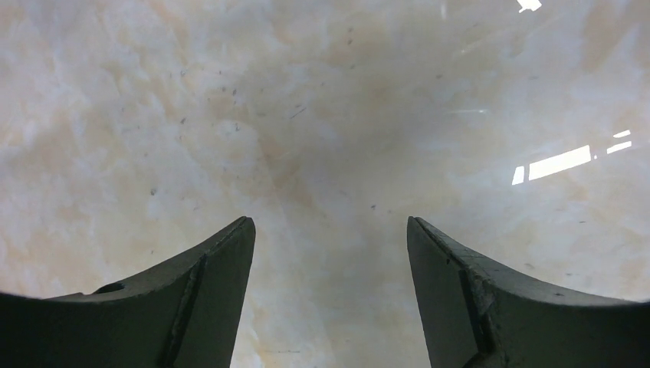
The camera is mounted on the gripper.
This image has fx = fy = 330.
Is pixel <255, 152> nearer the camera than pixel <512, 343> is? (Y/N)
N
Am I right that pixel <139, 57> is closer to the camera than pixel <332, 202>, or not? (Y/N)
N
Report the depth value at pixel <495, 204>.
155 millimetres
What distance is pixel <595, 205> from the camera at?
142 millimetres
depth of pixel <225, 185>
206 millimetres
